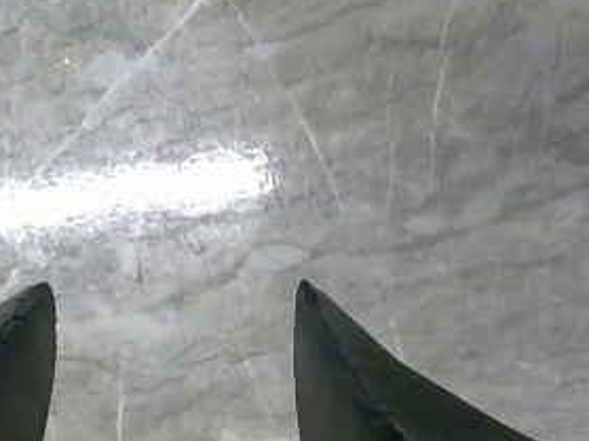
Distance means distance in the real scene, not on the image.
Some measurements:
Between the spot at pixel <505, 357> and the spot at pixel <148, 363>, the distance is 101 millimetres.
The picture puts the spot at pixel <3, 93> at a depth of 219 millimetres.
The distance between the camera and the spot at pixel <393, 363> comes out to 108 millimetres.
